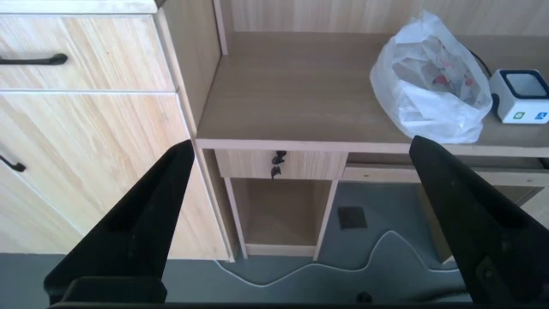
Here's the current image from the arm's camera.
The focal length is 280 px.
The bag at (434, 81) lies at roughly 25 inches from the camera.
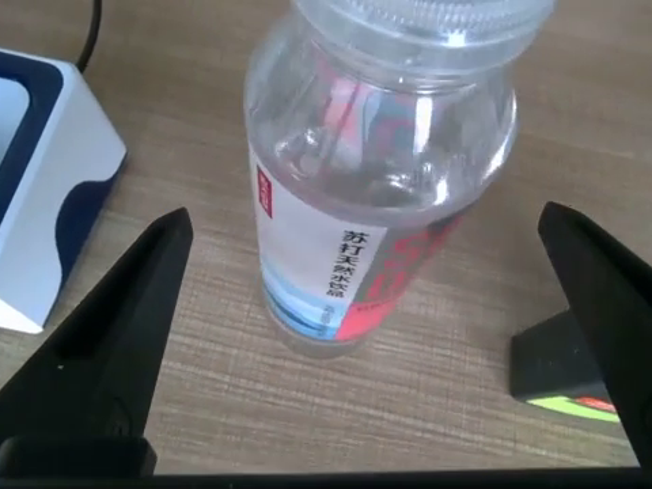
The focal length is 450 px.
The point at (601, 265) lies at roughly 4 inches from the camera.
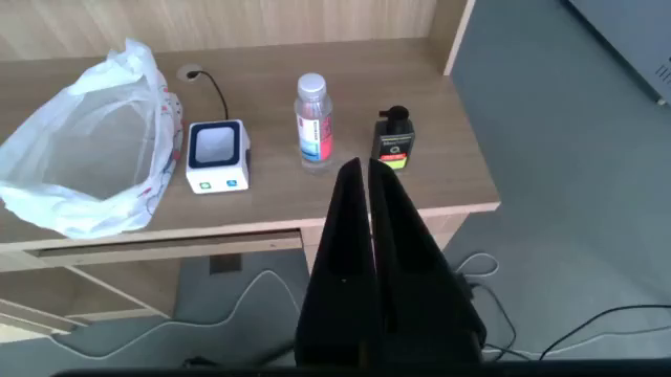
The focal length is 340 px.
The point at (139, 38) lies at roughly 26 inches from the camera.
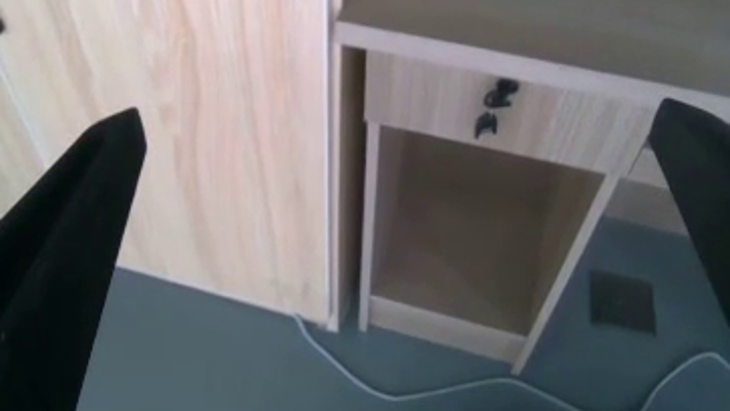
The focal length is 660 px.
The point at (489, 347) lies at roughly 40 inches from the camera.
